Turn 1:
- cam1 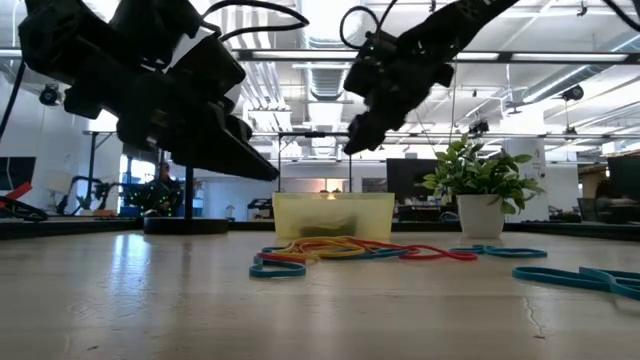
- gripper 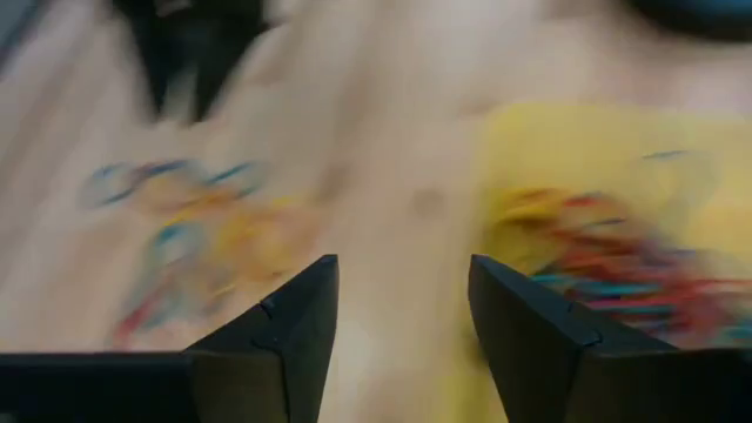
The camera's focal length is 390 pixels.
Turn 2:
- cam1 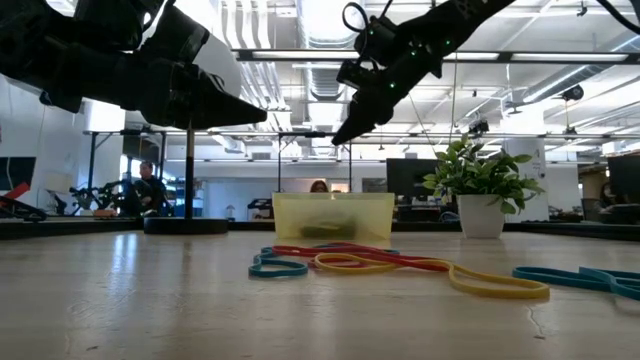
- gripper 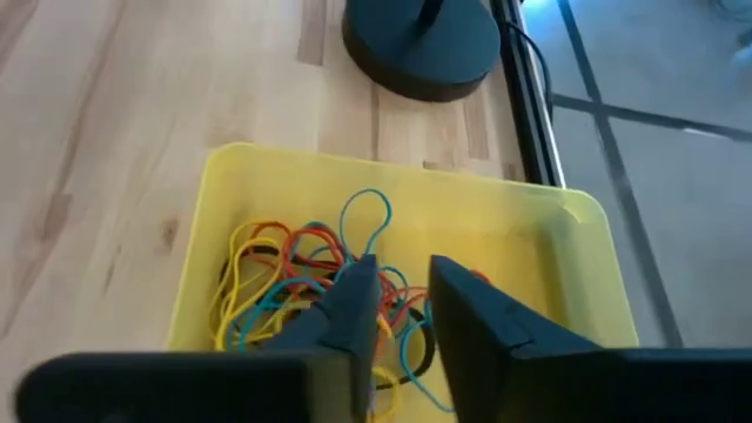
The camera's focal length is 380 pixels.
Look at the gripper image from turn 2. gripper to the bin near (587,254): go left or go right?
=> right
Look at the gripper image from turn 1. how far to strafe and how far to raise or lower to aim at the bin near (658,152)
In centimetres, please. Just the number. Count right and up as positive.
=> [17.1, 0.4]
